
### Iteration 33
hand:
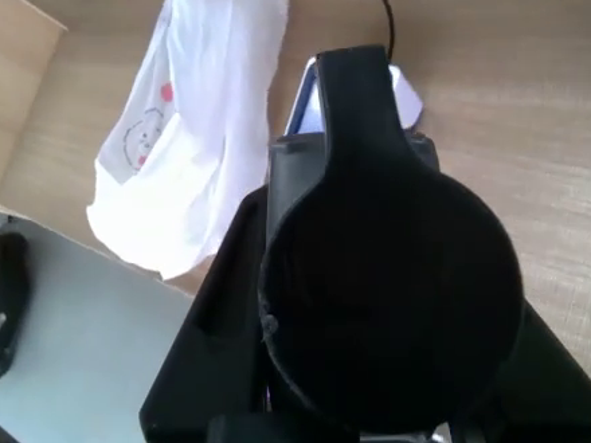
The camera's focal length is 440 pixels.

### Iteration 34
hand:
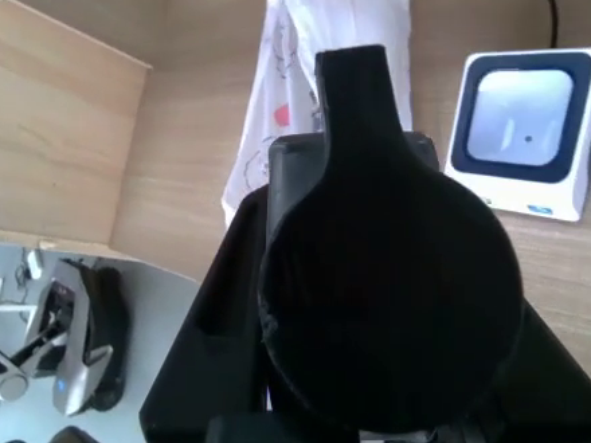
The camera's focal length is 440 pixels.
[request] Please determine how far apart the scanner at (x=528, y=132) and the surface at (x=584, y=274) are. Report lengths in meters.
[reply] 0.114 m
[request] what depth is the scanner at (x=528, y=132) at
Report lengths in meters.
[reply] 0.305 m
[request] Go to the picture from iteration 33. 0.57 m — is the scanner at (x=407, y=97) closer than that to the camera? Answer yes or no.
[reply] Yes
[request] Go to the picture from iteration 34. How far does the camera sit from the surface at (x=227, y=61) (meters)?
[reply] 0.635 m
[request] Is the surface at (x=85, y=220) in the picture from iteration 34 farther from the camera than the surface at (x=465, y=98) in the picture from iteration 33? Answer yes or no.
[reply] Yes
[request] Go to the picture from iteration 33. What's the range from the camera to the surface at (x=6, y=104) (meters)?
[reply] 0.732 m
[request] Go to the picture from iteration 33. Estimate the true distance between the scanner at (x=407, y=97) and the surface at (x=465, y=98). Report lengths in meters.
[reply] 0.052 m
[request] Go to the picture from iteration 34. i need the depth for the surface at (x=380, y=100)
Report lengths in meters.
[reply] 0.076 m
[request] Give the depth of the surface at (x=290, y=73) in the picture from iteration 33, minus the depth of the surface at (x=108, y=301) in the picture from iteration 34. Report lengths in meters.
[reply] -1.327 m
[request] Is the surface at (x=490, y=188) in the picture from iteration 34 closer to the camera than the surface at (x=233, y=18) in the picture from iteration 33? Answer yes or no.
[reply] Yes
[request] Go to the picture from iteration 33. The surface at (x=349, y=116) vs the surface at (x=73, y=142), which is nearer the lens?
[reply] The surface at (x=349, y=116)
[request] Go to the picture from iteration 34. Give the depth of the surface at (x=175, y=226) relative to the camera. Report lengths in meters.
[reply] 0.639 m
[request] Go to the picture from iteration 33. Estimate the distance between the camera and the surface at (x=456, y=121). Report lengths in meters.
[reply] 0.380 m
